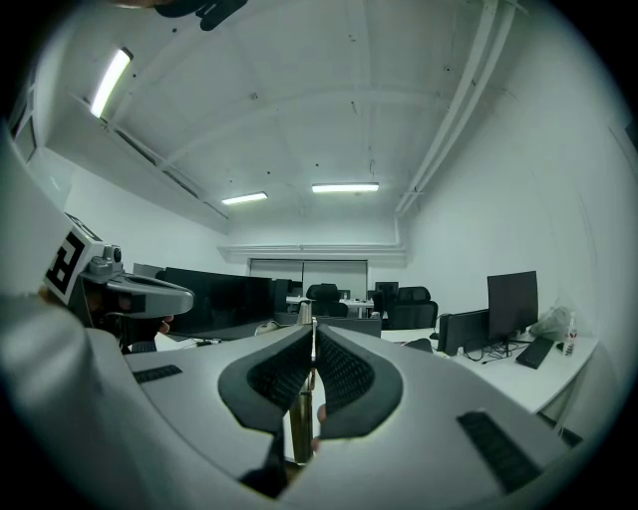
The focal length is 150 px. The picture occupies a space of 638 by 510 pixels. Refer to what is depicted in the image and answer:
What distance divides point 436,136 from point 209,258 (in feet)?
18.76

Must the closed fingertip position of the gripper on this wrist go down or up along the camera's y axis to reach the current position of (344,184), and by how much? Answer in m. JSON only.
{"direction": "up", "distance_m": 1.239}

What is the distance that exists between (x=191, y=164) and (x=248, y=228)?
2367mm

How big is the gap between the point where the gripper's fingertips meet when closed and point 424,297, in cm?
168.6

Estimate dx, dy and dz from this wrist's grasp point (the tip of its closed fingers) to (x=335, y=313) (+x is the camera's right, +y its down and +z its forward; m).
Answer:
(0.160, 0.571, 1.361)

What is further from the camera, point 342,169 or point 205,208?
point 205,208

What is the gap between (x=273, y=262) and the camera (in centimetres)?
445.3

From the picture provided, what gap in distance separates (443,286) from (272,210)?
4.52 metres

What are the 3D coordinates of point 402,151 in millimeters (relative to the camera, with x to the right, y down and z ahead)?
(1475, -1815, 2217)

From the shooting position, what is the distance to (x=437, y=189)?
213.3 cm

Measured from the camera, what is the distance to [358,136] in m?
2.08

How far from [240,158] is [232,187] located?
45.60 inches

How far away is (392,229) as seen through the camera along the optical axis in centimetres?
347.2

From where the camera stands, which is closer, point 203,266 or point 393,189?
point 393,189

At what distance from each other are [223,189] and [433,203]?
4928 mm

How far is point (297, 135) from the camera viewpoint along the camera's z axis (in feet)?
7.01

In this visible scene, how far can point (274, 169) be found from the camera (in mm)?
2933

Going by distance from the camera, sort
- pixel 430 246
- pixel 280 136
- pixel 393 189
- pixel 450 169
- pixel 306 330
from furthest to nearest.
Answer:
pixel 393 189
pixel 430 246
pixel 280 136
pixel 450 169
pixel 306 330

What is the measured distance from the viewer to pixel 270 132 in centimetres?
205.1

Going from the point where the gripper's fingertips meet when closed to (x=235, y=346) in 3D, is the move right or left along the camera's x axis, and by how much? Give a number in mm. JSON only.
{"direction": "left", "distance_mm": 35}

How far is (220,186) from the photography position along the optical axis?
11.116ft

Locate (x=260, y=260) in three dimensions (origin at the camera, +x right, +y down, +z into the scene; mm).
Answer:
(-1885, 257, 4547)

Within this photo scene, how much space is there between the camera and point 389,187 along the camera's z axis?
10.559 ft

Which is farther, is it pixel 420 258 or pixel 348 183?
pixel 420 258

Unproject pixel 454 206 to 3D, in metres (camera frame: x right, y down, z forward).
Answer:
(1.980, -0.678, 1.743)

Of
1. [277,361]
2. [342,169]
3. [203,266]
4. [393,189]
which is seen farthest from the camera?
[203,266]

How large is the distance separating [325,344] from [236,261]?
5120mm
